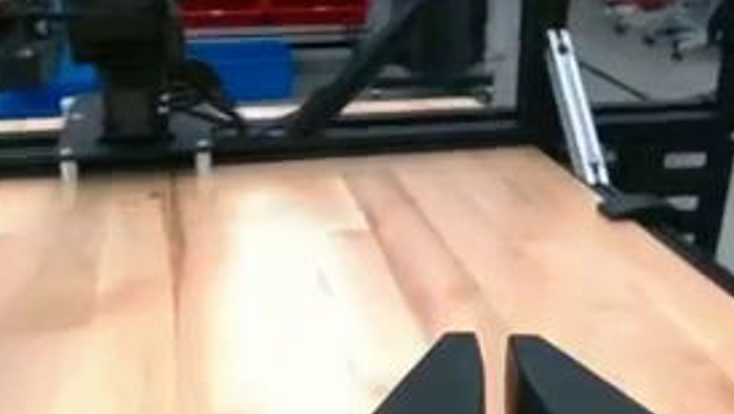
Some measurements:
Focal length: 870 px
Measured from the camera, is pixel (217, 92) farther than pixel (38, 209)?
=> Yes
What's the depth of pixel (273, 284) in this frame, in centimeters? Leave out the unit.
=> 55.6
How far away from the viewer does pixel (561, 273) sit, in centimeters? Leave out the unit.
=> 57.8
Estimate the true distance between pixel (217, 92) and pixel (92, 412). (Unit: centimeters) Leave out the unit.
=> 47.2
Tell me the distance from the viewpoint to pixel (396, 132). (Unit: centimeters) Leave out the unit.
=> 81.3
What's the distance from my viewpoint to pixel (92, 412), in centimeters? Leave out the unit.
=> 42.5
